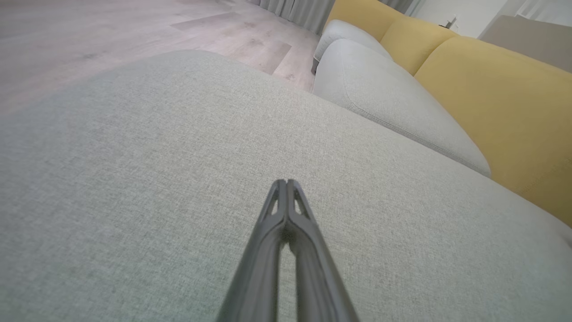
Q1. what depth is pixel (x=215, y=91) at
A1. 28.4 centimeters.

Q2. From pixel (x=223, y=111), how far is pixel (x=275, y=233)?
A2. 21.4 centimeters.

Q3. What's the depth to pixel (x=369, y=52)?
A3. 119.2 centimeters.

